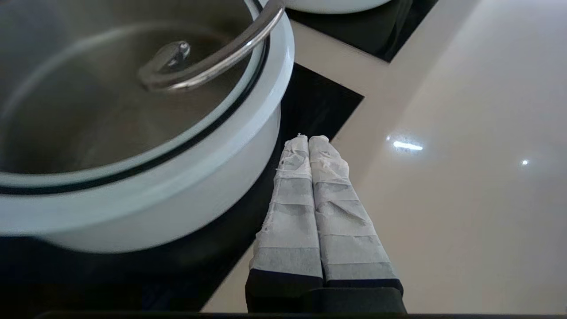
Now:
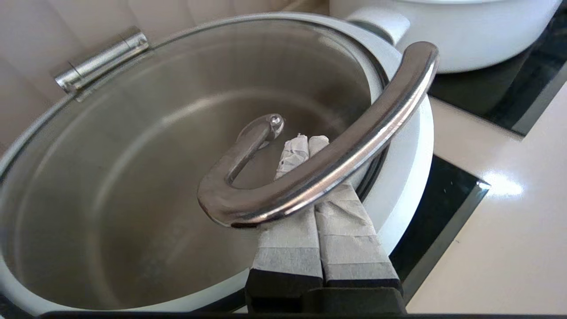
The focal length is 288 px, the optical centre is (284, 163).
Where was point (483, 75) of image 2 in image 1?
[367, 18]
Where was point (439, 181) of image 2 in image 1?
[328, 98]
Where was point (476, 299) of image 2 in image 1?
[350, 176]
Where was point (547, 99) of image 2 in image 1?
[410, 36]
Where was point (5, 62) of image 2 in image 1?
out of view
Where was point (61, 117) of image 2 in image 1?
out of view
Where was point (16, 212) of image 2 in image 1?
out of view
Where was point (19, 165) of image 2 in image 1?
out of view
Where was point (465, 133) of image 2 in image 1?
[351, 62]
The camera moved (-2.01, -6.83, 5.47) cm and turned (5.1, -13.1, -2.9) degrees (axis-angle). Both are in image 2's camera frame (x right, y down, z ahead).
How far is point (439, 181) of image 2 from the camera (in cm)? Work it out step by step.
Same point in image 1: (328, 98)
Lens distortion: small
With the camera's turn undone = (328, 98) rotated by (-5.1, 13.1, 2.9) degrees = (401, 125)
Shift in y = 125 − 181 = -56 px
Pixels from centre = 125 − 163 = -38 px
Depth = (focal length × move down − pixels from centre × move ahead) / shift = (288 × (-6.83) − (-38) × 5.47) / (-56) = (-1967.04 − (-207.86)) / (-56) = -1759.18 / (-56) = 31.4 cm
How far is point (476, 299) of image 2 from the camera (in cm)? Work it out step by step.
Same point in image 1: (350, 176)
Lens distortion: small
With the camera's turn undone = (350, 176) rotated by (-5.1, 13.1, 2.9) degrees = (424, 210)
Shift in y = 210 − 299 = -89 px
Pixels from centre = 210 − 163 = 47 px
Depth = (focal length × move down − pixels from centre × move ahead) / shift = (288 × (-6.83) − 47 × 5.47) / (-89) = (-1967.04 − 257.09) / (-89) = -2224.13 / (-89) = 25.0 cm
